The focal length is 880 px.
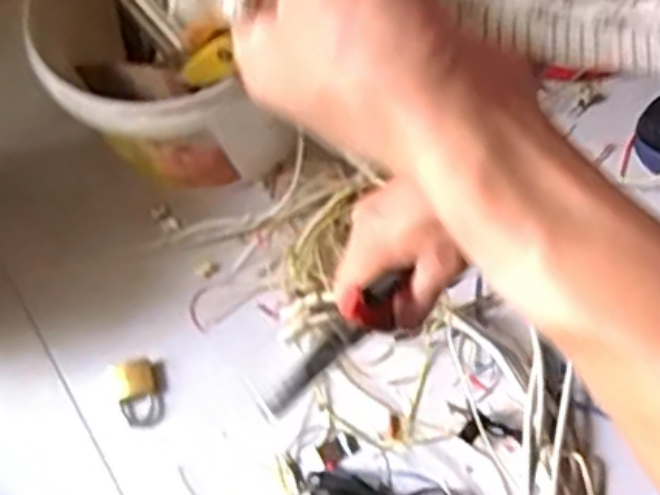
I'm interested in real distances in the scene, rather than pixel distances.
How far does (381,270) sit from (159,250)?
15.51 inches

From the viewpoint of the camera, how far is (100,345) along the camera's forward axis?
32.12 inches

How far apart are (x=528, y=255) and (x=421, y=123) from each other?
5.3 cm

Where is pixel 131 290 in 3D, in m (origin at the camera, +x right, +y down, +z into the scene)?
(-0.173, 0.041, 0.842)

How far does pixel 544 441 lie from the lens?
70.1 centimetres

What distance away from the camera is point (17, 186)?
37.20 inches

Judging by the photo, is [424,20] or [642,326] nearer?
[642,326]

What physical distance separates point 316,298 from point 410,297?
261 millimetres

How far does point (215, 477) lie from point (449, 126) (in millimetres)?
562

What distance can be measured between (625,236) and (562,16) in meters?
0.105

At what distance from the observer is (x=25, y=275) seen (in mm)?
868

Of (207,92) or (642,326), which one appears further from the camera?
(207,92)

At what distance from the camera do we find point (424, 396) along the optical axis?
74.9cm

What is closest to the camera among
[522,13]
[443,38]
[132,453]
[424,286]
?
[443,38]

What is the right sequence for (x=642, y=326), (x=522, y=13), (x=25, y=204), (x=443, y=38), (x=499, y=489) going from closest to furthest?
(x=642, y=326), (x=443, y=38), (x=522, y=13), (x=499, y=489), (x=25, y=204)

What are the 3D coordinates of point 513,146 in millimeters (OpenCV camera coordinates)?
(57, -31, 271)

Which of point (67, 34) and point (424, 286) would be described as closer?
point (424, 286)

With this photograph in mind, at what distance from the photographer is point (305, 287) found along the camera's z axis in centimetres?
80.4

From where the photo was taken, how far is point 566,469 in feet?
2.262

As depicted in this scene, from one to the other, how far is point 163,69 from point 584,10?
0.532 m

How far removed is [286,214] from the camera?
2.745 ft

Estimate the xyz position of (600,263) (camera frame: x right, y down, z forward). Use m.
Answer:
(0.078, 0.004, 0.248)

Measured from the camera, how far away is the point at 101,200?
3.048ft
